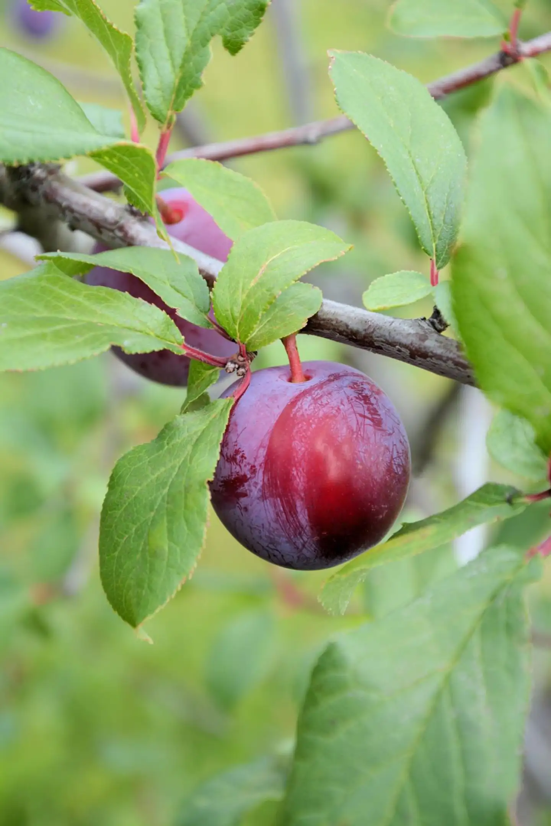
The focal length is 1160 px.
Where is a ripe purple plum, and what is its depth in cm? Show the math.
Position in the image: (311, 466)
Opposite edges: (275, 564), (349, 367)
Span in the image = √((349 − 275)² + (564 − 367)²) = 210 px
Physical span ≈ 4.6 cm
Depth = focal length × physical span ÷ span in the image = 1160 × 4.6 ÷ 210 = 25.4 cm
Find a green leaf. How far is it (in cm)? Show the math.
Position in the image: (159, 513)
Opposite edges: (122, 617), (214, 401)
Span in the image = √((214 − 122)² + (617 − 401)²) = 235 px
Physical span ≈ 4.8 cm
Depth = focal length × physical span ÷ span in the image = 1160 × 4.8 ÷ 235 = 23.7 cm
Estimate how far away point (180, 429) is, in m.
0.245
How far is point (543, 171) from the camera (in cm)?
19.0
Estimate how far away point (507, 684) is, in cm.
21.3
